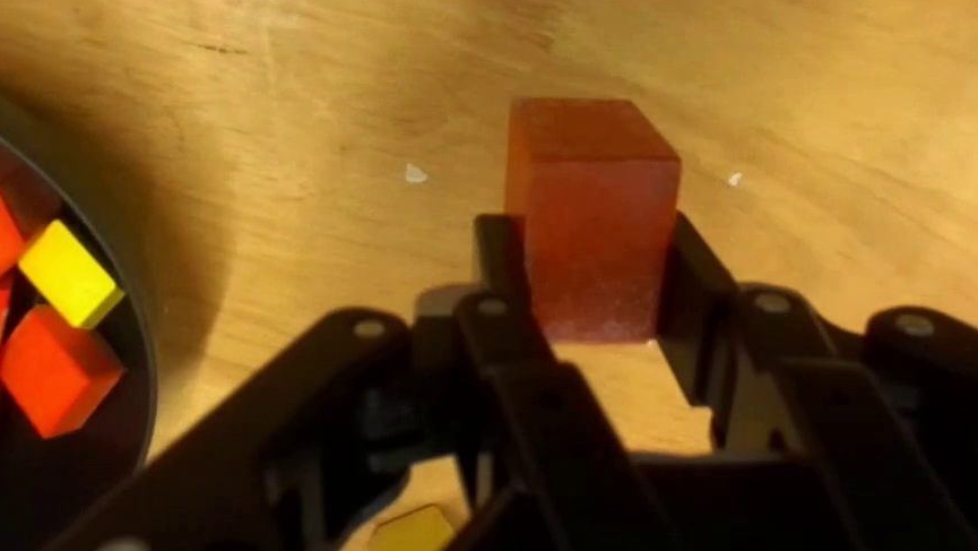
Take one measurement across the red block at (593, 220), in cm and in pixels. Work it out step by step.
True span ≈ 2.8 cm
Edge pixels: (521, 218), (675, 224)
Span in the image = √((675 - 521)² + (224 - 218)²) = 154 px
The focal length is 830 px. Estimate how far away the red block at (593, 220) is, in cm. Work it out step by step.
Depth = focal length · true span / span in the image = 830 · 2.8 / 154 = 15.1 cm
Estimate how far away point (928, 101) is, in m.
0.28
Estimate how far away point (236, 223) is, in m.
0.28
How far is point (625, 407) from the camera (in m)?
0.32
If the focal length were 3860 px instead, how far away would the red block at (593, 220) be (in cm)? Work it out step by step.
Depth = focal length · true span / span in the image = 3860 · 2.8 / 154 = 70.2 cm
